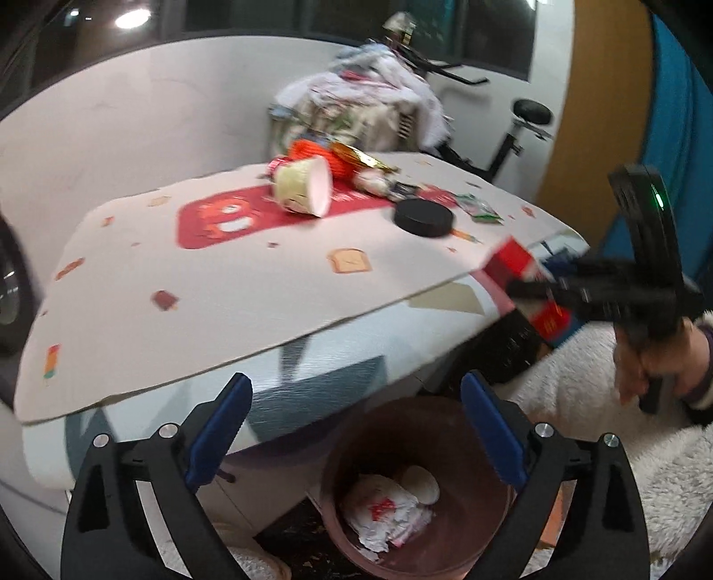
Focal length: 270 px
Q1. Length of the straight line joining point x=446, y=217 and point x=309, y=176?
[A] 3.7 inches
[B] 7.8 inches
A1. B

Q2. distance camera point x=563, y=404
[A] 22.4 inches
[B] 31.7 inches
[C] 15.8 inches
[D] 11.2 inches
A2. D

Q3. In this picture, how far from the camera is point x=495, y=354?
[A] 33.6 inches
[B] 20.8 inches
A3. A

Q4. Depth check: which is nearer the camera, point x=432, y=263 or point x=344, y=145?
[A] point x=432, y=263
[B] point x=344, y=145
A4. A

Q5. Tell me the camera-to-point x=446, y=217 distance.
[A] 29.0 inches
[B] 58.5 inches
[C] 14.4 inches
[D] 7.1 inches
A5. C

